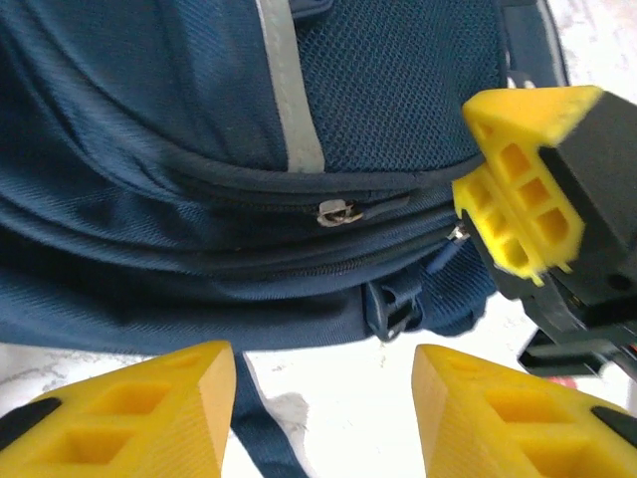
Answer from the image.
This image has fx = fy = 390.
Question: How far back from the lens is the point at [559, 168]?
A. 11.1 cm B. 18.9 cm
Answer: A

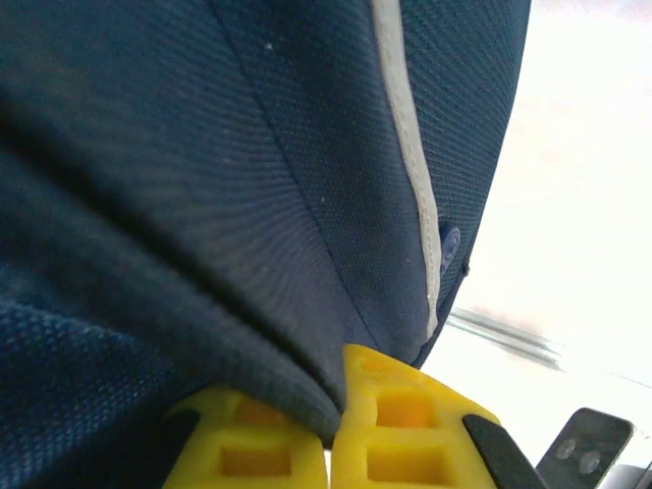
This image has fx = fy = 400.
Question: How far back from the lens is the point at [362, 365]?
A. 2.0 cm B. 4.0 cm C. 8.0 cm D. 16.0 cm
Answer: C

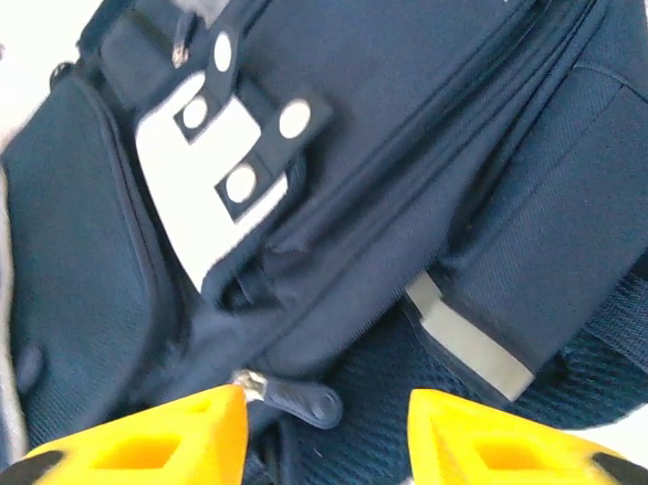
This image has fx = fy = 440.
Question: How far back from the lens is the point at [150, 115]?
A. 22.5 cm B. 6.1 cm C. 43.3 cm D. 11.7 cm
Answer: A

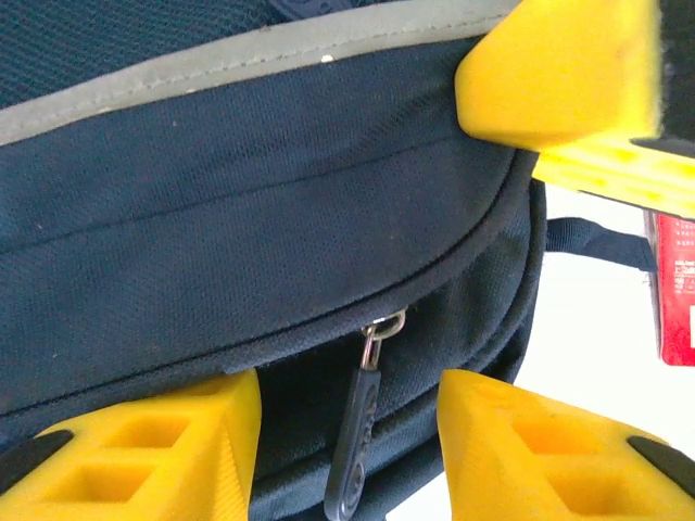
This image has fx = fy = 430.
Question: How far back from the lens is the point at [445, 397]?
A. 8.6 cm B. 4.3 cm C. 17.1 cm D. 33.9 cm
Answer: A

